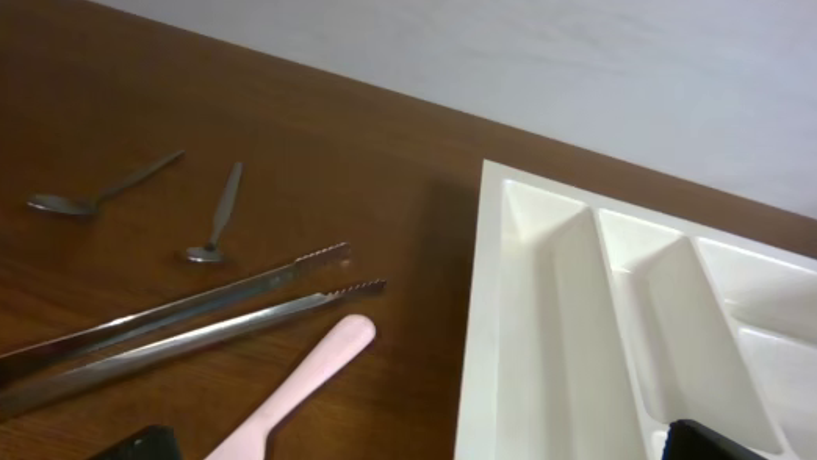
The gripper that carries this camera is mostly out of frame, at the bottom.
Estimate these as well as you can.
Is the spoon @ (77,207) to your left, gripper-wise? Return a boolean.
True
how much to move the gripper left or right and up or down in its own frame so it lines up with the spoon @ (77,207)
Left by 8.9 in, then down by 1.4 in
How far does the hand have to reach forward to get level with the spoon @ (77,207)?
9.4 in
